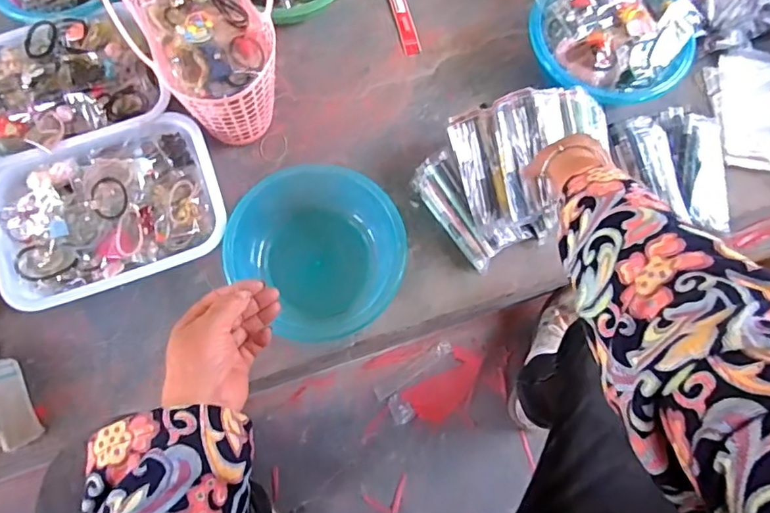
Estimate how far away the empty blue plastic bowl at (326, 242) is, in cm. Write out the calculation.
Opposite edges: (221, 253), (408, 253)
Actual span ≈ 24.3 cm
Span in pixels = 408 - 221 = 187 px
Focal length ≈ 510 px
Distance = focal length * actual span / span in pixels = 510 * 24.3 / 187 = 66.3 cm
